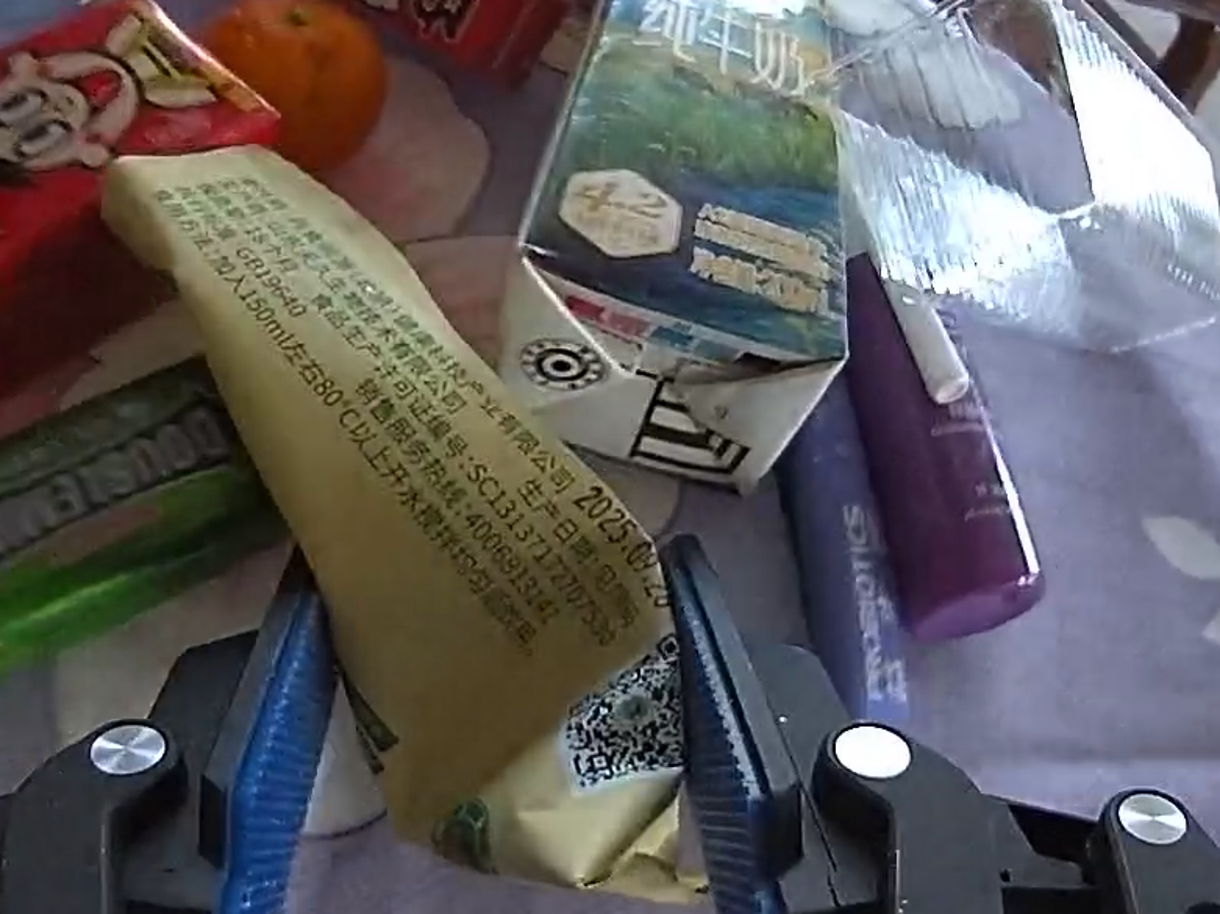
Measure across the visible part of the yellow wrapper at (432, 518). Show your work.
True size ≈ 3.3 cm
Endpoints: (312, 574), (574, 452)
Size in the image = √((574 - 312)² + (574 - 452)²) = 289 px
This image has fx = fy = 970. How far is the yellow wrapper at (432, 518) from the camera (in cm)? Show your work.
Depth = focal length × true size / size in the image = 970 × 3.3 / 289 = 11.1 cm
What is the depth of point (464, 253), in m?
0.183
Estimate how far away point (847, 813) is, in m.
0.069
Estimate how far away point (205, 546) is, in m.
0.123
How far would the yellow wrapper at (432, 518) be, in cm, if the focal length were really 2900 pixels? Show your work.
Depth = focal length × true size / size in the image = 2900 × 3.3 / 289 = 33.1 cm
